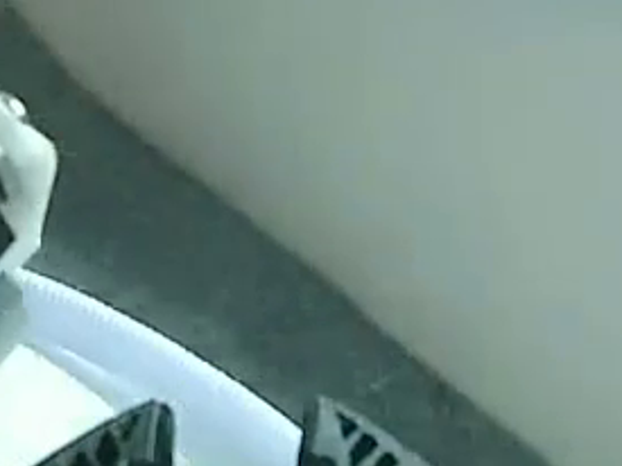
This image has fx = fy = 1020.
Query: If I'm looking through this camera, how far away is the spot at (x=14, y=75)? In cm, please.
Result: 63.2
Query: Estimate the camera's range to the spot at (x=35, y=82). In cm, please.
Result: 63.0
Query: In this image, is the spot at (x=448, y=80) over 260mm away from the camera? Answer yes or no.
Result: Yes.
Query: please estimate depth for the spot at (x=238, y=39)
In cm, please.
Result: 53.4
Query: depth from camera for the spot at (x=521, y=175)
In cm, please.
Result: 45.2
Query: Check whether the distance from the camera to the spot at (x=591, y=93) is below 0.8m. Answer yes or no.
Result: Yes.
